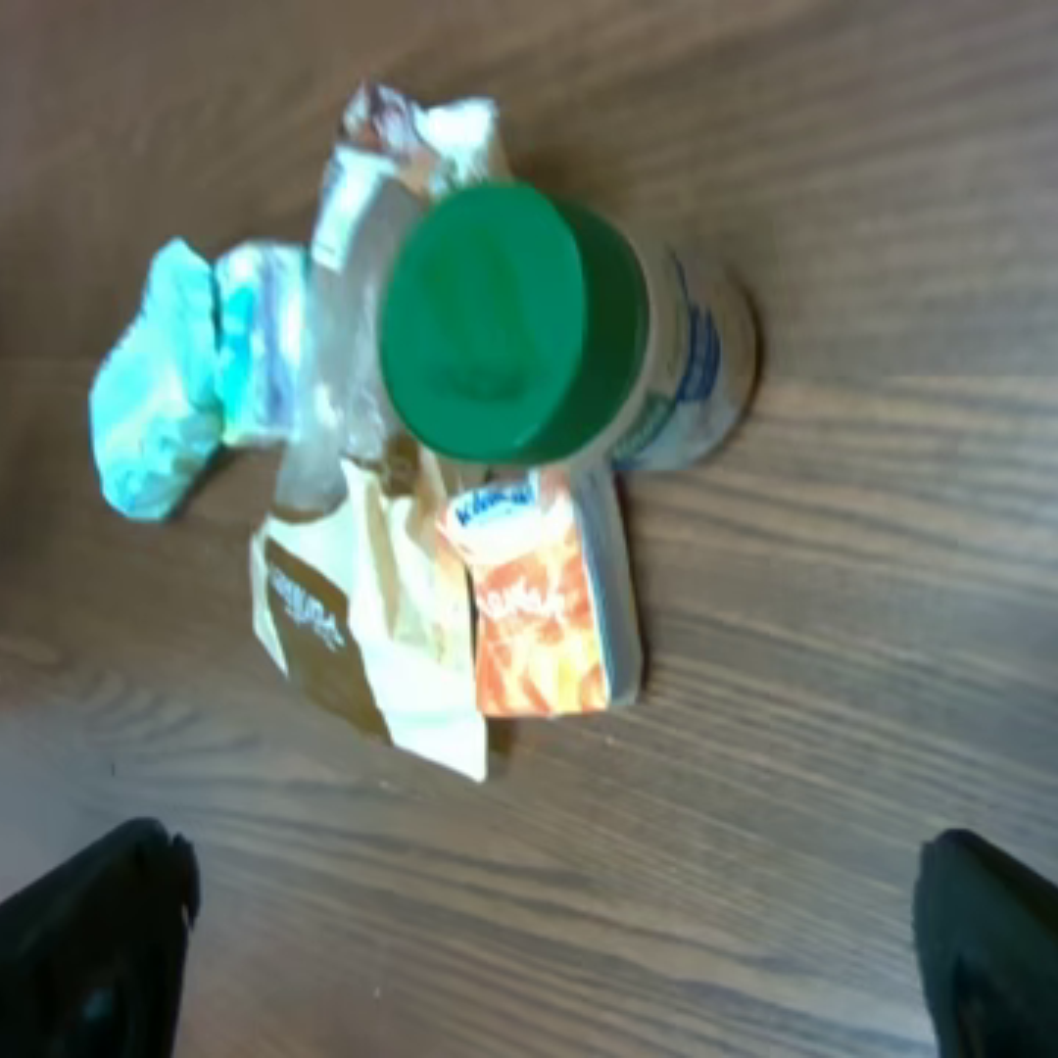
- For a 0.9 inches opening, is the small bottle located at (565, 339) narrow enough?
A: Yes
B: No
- B
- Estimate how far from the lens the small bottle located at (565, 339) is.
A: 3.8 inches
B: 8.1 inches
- B
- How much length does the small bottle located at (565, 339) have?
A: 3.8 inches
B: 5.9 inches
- A
